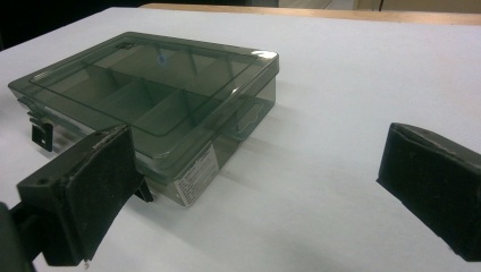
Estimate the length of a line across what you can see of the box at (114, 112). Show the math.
Real span ≈ 20.1 cm
Edges: (19, 99), (251, 131)
Apparent span = sqrt((251 - 19)^2 + (131 - 99)^2) = 234 px
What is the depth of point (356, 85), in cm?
23.6
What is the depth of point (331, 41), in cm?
31.2
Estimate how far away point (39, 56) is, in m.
0.403
